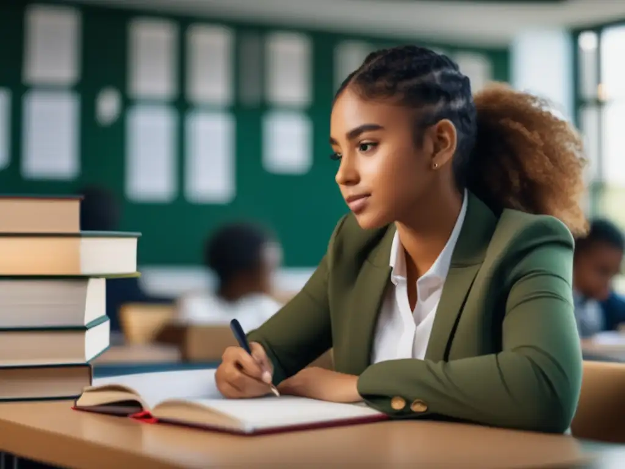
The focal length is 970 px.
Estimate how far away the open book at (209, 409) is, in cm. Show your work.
Edges: (101, 379), (380, 421)
Actual size ~ 34.7 cm
Size in pixels = sqrt((380 - 101)**2 + (421 - 379)**2) = 282 px
Distance from the camera = focal length * actual size / size in pixels = 970 * 34.7 / 282 = 119.4 cm
